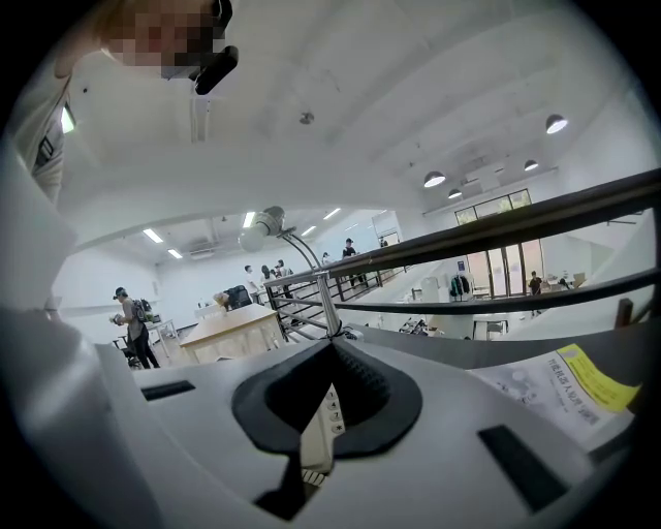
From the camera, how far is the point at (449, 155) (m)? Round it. about 3.43 m
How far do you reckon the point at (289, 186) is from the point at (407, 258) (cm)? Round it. about 270 cm
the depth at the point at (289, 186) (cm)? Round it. about 257 cm
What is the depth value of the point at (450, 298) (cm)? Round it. about 628 cm
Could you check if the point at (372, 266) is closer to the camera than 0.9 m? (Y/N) Y
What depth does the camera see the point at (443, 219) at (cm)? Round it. about 593 cm
